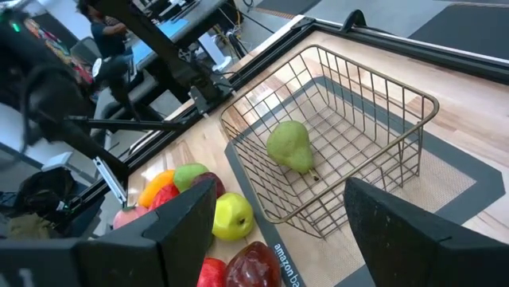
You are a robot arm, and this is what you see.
<question>Where do I need to move, side to side and up and down, to be pointing at the dark red apple @ 253,271? Measure in mm. Return JSON. Positive means right and down.</question>
<answer>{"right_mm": -19, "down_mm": 193}</answer>
<question>What's the horizontal offset of the fruit @ 234,220 from the tool tip in this view? Measure in mm. Return JSON. Use signs: + is right.</question>
<answer>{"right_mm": -51}</answer>
<question>In the gripper frame, how far must I translate up or down so I'm aligned with the fruit @ 234,220? Measure in mm. Return JSON. Positive means down.</question>
<answer>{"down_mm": 192}</answer>
<question>What's the approach-axis offset to the fruit @ 234,220 from the fingertips? Measure in mm. Return JSON.</question>
<answer>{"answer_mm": 241}</answer>
